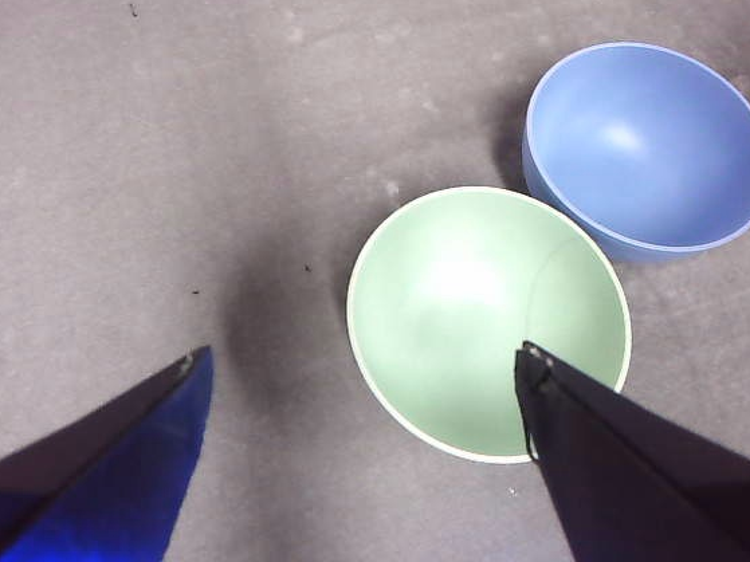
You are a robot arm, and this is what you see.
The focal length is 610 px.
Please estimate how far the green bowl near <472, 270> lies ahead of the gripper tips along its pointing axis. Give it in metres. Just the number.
0.248

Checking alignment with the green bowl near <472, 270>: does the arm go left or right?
right

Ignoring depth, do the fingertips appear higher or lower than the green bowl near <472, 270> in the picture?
lower

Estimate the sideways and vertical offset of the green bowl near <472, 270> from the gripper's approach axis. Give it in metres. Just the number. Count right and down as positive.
0.069, 0.084

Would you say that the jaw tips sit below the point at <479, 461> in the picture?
no

